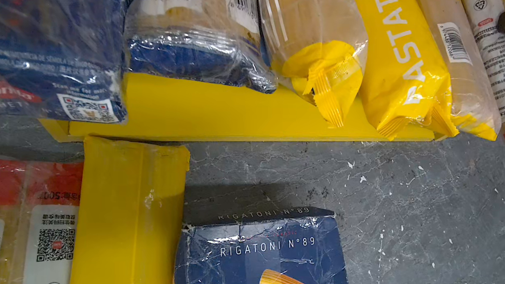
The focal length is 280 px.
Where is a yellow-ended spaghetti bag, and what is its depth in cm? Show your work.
Location: (311, 19)
Opposite edges: (265, 37), (361, 17)
Size in the image = sqrt((361 - 265)**2 + (37 - 17)**2) = 98 px
Physical size ~ 5.8 cm
Distance = focal length * physical size / size in the image = 280 * 5.8 / 98 = 16.6 cm
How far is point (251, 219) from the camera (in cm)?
23.6
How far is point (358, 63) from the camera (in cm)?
17.6
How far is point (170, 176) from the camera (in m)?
0.265
